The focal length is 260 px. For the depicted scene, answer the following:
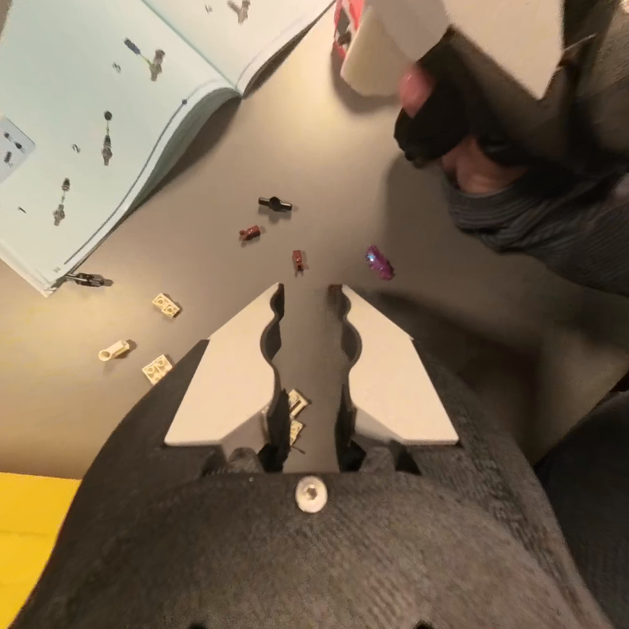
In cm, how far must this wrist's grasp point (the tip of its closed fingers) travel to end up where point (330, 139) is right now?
12.0

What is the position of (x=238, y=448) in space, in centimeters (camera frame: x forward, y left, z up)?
(6.4, 1.8, -3.2)

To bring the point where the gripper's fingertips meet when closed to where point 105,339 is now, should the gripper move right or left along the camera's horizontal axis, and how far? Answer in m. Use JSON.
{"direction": "left", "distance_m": 0.144}

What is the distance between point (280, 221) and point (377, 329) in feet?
0.41

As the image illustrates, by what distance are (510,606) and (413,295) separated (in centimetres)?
17.3

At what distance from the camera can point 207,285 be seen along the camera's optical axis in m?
0.19

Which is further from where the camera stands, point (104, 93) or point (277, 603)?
point (104, 93)

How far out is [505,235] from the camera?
165 millimetres

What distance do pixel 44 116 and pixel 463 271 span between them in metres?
0.31

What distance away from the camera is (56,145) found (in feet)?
0.58

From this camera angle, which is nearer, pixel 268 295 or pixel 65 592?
pixel 65 592

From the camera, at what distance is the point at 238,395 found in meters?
0.07

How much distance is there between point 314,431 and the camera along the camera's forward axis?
0.19 meters

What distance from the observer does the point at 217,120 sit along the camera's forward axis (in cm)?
18.8

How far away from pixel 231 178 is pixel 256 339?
146 mm

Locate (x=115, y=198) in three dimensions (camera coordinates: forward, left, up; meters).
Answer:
(0.179, 0.135, 0.079)

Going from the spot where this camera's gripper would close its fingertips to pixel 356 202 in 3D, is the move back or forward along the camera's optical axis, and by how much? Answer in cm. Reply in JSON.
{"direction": "forward", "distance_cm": 4.1}

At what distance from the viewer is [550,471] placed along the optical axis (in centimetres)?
20.9

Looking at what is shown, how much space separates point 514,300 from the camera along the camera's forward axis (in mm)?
199

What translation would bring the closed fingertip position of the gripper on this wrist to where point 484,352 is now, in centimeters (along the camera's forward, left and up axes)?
(4.6, -12.7, -4.4)

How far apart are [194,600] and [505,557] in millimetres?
49

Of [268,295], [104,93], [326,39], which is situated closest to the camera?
[268,295]

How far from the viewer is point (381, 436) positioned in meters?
0.07

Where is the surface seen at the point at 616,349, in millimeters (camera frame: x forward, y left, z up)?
(203, -232, -27)

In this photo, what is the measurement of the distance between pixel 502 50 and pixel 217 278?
0.569ft

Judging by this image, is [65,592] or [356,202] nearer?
[65,592]

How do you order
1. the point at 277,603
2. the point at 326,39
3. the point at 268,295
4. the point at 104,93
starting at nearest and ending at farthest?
the point at 277,603, the point at 268,295, the point at 104,93, the point at 326,39
